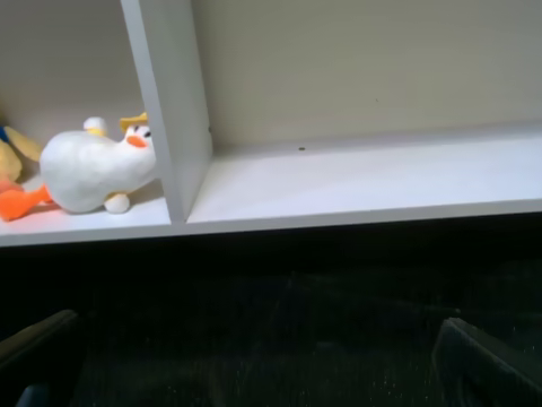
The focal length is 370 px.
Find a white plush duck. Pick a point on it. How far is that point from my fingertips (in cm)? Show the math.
Where the fingertips would meet: pixel (261, 320), depth ≈ 9.9 cm
White plush duck: pixel (97, 169), depth ≈ 32.9 cm
Forward = object depth − fingertip depth = 32.9 − 9.9 = 23.0 cm
Right of the fingertips ≈ -14.5 cm
Down from the fingertips ≈ -6.4 cm
Straight-line distance = √(forward² + right² + down²) = √(23.0² + (-14.5)² + (-6.4)²) = 27.9 cm
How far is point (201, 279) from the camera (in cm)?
39.1
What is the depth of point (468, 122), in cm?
46.1
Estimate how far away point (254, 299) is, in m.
0.358
